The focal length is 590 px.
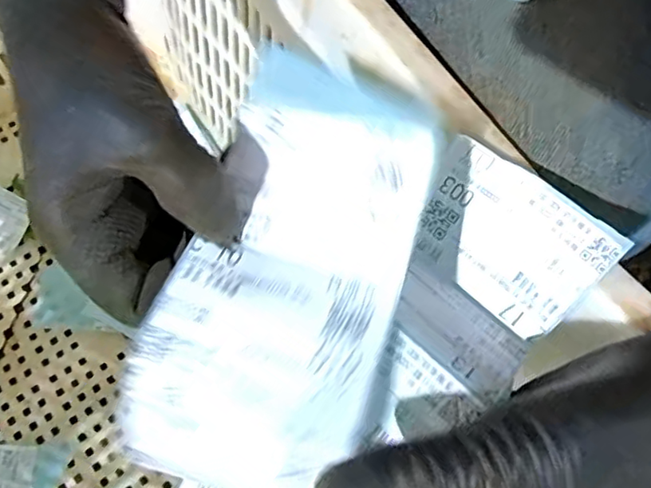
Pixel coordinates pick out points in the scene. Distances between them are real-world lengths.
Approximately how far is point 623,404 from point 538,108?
125 mm

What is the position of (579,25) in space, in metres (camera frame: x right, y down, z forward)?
(0.098, -0.085, 0.231)

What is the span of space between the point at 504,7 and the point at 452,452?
0.578ft

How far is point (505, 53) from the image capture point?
0.240 metres

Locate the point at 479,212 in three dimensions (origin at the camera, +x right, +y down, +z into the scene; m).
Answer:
(0.060, -0.012, 0.231)

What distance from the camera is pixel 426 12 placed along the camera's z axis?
0.261m

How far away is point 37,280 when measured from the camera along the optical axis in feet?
1.633

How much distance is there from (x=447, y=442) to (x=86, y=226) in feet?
0.423

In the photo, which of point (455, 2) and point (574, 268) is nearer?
point (574, 268)

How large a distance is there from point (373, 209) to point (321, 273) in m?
0.028

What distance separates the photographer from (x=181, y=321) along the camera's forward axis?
0.184 metres

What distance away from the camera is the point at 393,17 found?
0.252m

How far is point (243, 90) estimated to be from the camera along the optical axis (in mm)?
421

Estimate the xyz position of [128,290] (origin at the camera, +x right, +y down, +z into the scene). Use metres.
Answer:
(-0.066, 0.016, 0.194)

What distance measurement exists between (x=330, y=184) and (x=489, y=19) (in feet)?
0.348

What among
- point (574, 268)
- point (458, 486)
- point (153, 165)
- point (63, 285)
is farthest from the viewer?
point (63, 285)

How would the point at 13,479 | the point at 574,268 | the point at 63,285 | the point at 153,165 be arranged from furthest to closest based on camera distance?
1. the point at 63,285
2. the point at 13,479
3. the point at 574,268
4. the point at 153,165

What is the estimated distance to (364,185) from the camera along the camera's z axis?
199 millimetres

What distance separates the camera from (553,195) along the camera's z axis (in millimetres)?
218

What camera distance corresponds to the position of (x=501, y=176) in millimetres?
224

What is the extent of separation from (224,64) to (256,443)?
31.9 centimetres

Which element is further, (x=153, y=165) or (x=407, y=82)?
(x=407, y=82)

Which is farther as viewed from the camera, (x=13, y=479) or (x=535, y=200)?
(x=13, y=479)
